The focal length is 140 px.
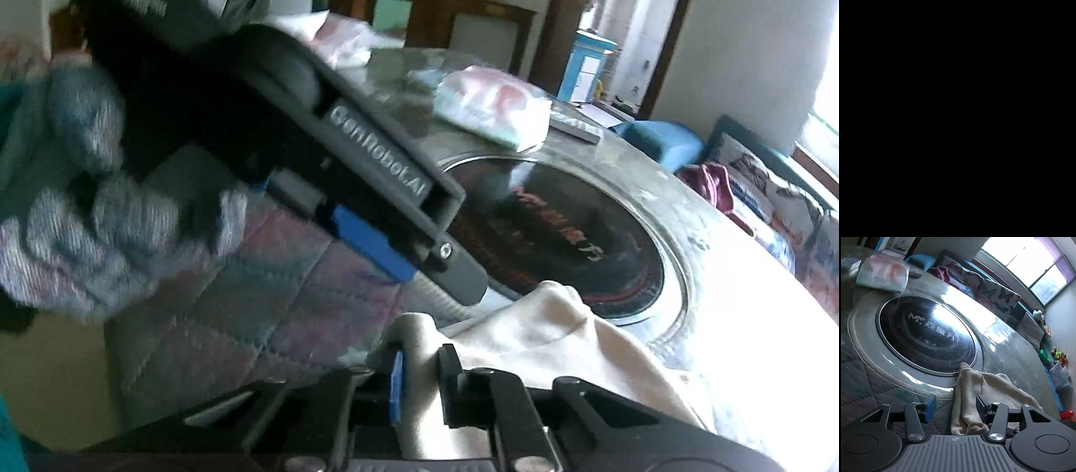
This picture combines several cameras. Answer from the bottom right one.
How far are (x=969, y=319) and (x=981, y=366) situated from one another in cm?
17.6

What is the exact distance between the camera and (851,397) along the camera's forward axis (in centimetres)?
11.3

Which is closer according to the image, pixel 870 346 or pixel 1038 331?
pixel 870 346

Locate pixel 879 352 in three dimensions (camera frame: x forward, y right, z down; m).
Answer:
(0.172, -0.111, -0.004)

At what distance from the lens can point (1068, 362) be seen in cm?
181.6

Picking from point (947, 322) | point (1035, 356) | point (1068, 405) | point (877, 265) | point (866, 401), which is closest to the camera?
point (866, 401)

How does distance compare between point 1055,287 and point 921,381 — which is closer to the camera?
point 921,381

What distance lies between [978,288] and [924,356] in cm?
173.2

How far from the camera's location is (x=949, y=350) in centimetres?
26.8

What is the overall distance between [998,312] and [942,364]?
181.7 cm

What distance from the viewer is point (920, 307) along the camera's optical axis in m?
0.30

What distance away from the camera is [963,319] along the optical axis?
0.39 m

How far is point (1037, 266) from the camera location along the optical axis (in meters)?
2.08

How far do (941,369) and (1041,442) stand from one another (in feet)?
0.63

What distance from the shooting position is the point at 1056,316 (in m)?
2.35

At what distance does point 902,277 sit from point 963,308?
9.46 inches

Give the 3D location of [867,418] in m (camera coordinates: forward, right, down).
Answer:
(0.069, -0.060, 0.041)

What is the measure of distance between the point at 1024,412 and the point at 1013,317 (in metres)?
2.21

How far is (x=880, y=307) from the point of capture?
0.22 metres

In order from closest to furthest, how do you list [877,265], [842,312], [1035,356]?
[842,312], [877,265], [1035,356]

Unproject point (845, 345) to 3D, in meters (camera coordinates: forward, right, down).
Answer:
(0.140, -0.153, -0.015)

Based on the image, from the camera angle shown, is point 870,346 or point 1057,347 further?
point 1057,347

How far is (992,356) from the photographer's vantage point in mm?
352
